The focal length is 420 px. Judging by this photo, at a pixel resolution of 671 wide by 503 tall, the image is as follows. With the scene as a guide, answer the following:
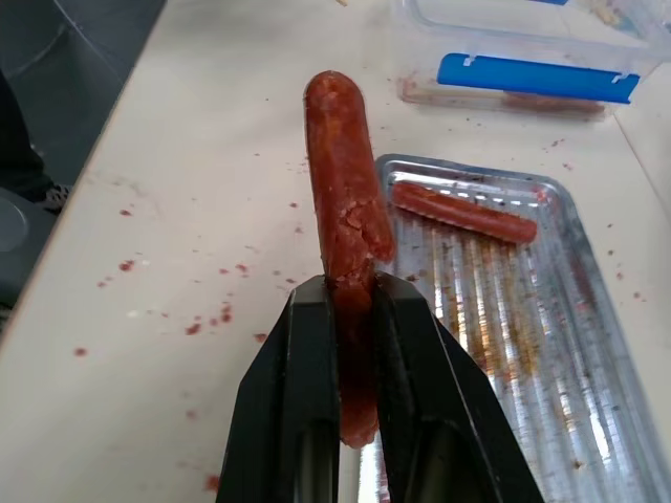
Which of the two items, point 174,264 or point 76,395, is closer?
point 76,395

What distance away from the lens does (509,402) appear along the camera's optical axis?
20.3 centimetres

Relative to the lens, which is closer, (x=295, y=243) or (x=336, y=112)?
(x=336, y=112)

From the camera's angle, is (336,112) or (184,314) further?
(184,314)

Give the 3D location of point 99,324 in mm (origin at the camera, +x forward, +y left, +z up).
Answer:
(206, 115, -37)

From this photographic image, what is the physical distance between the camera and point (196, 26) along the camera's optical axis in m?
0.368

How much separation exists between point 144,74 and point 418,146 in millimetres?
218

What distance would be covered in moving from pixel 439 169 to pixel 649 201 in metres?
0.172

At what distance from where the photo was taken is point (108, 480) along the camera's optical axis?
17.3 centimetres

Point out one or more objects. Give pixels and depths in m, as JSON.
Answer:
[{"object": "sausage", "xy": [345, 210], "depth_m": 0.087}]

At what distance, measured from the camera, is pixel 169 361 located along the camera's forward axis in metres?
0.202

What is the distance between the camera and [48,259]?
217mm

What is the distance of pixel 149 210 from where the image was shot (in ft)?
0.817

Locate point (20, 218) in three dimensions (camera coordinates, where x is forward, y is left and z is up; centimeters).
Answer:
(38.4, 29.0, 3.1)

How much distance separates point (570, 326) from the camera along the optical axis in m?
0.229

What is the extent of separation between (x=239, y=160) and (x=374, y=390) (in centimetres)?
22.6

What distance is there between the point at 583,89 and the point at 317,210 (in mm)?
302

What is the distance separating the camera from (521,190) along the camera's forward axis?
29.4cm
